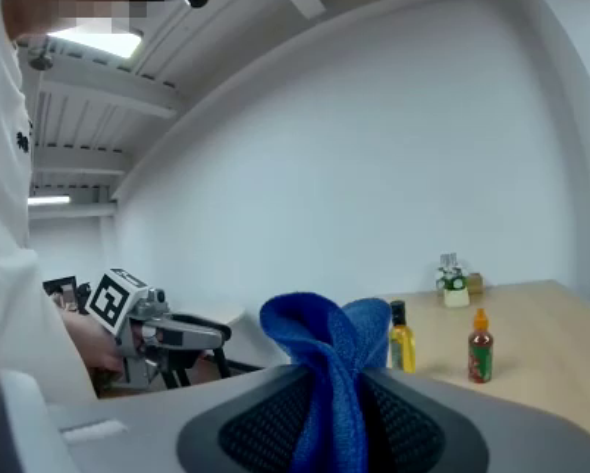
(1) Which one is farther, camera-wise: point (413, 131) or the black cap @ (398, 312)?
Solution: Point (413, 131) is the farther one.
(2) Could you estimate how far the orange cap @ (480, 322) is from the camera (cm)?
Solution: It's about 34.4 centimetres away.
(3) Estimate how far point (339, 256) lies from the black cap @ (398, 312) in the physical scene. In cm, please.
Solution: Roughly 94.2 centimetres.
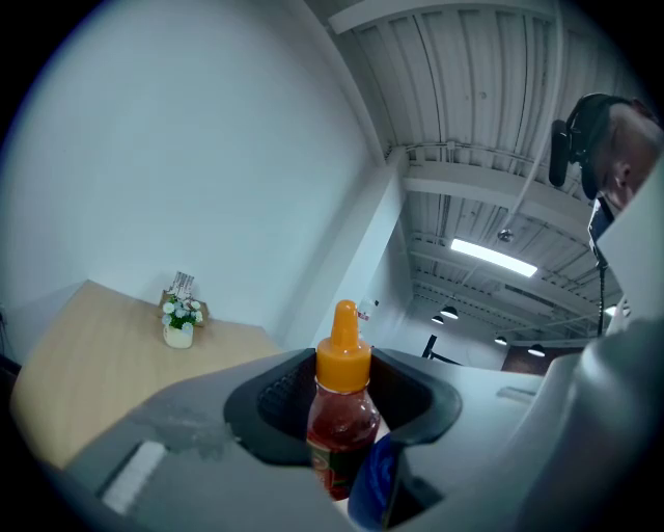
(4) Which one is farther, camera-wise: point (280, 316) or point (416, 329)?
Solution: Point (416, 329) is the farther one.
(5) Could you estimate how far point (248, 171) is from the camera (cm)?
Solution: It's about 66.3 centimetres away.
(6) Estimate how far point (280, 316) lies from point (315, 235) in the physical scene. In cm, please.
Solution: Roughly 67.2 centimetres.
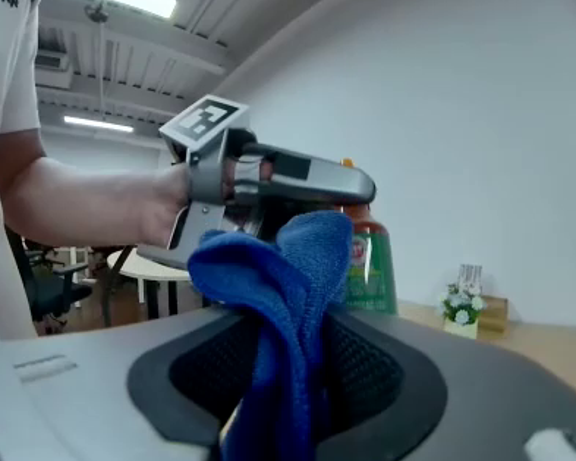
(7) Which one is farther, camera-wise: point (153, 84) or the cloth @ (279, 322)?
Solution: Point (153, 84) is the farther one.
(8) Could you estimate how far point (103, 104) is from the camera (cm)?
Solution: It's about 286.9 centimetres away.
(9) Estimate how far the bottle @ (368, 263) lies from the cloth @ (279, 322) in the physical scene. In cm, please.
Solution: Roughly 7.2 centimetres.
